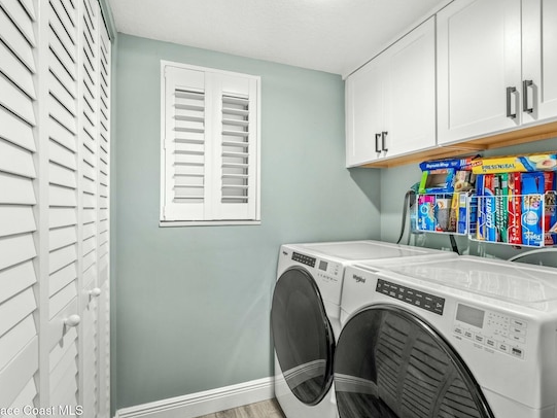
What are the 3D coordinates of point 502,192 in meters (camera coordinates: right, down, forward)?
(1.11, -0.08, 1.52)

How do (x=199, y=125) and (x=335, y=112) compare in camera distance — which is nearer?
(x=199, y=125)

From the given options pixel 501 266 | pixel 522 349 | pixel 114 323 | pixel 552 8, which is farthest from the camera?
pixel 114 323

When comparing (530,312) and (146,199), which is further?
(146,199)

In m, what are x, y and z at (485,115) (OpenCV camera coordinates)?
(0.90, -0.40, 1.34)

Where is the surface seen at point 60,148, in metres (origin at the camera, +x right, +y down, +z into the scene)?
(-0.61, -0.17, 0.84)

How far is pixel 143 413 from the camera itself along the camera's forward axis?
180 cm

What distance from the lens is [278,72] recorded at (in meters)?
2.15

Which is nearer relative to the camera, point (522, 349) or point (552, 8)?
point (522, 349)

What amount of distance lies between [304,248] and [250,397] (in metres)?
1.10

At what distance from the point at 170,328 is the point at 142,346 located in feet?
0.59

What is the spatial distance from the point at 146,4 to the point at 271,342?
84.9 inches

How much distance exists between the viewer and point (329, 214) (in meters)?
2.29

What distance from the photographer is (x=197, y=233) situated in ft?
6.37

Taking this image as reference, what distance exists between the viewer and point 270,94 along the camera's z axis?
2119mm

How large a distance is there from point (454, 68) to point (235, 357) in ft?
6.87

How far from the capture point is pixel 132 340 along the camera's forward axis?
71.0 inches

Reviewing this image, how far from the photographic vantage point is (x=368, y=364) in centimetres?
111

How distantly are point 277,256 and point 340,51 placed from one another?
1.43 m

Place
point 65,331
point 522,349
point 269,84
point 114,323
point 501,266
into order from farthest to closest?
point 269,84, point 114,323, point 501,266, point 65,331, point 522,349

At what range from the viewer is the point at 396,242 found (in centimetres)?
227

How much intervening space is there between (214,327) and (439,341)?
4.86ft

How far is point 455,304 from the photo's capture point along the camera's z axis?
859mm
